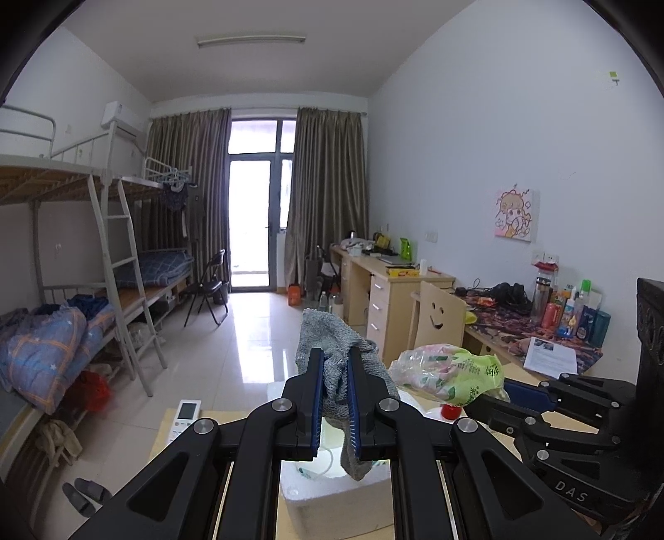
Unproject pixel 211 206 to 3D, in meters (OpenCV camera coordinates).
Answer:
(-1.672, -1.129, 3.079)

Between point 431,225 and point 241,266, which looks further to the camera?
point 241,266

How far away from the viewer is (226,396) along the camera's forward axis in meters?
1.473

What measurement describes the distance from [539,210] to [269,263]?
3.340 meters

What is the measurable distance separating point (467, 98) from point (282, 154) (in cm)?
267.7

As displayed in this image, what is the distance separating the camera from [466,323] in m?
0.914

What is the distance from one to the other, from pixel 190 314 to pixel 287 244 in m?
1.615

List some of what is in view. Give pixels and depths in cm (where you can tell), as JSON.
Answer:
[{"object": "white foam box", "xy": [332, 499], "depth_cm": 16.3}, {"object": "grey sock", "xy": [332, 345], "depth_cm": 12.7}, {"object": "white remote", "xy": [185, 420]}]

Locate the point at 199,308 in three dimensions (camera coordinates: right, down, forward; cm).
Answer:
(-161.6, 23.3, 277.9)

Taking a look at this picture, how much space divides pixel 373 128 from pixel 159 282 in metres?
3.389

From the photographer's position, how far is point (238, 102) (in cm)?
277.6

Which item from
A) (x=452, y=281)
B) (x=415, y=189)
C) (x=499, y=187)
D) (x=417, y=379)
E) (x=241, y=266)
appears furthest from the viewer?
(x=241, y=266)

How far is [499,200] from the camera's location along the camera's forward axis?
4.191 ft

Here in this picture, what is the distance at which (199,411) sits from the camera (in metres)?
0.414

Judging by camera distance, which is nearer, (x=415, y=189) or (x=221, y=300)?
(x=415, y=189)

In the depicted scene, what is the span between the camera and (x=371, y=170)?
10.884 feet

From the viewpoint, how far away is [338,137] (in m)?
3.217

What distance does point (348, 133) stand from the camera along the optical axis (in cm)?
322.4
